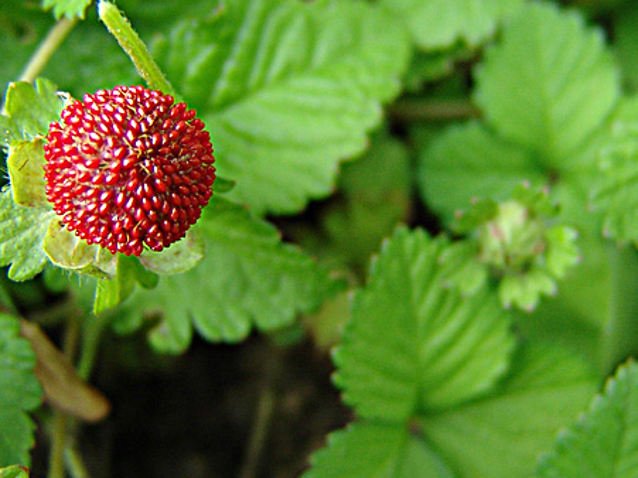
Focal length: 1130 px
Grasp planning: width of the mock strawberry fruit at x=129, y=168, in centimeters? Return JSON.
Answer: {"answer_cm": 1.1}
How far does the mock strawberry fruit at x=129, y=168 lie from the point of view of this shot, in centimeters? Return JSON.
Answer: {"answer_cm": 7.2}
